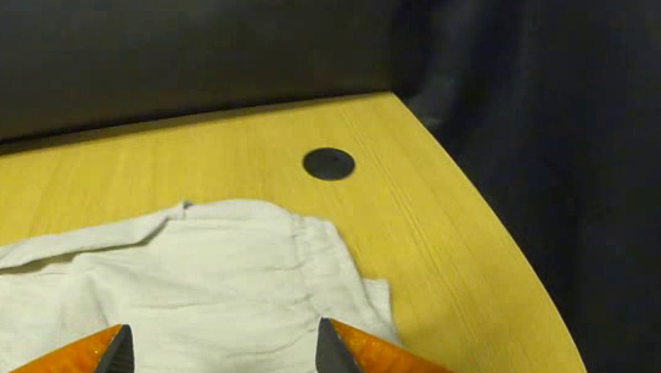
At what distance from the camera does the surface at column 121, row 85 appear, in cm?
That's 39.5 centimeters.
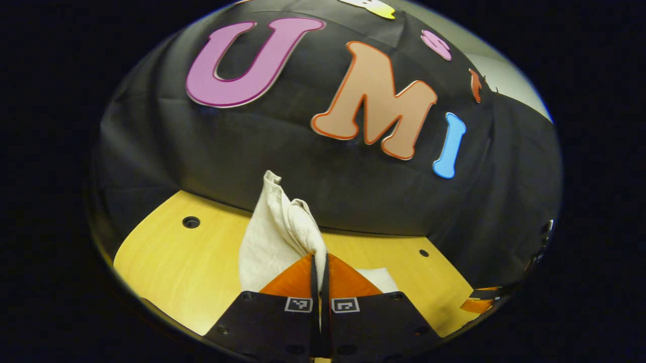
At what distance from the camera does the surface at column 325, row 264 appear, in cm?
That's 11.3 centimeters.
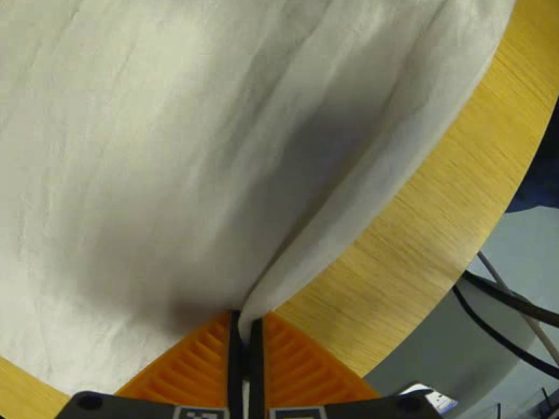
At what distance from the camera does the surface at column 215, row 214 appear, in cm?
That's 13.1 centimeters.
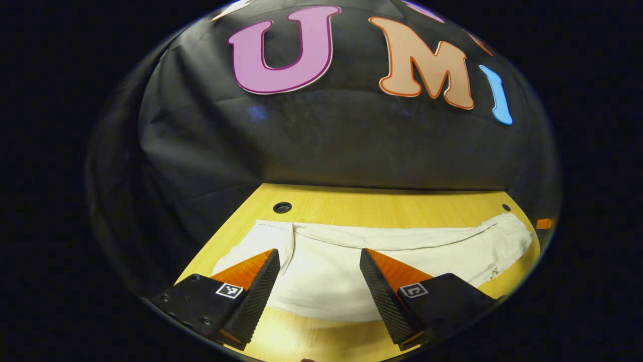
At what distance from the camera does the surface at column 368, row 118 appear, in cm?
That's 33.6 centimeters.
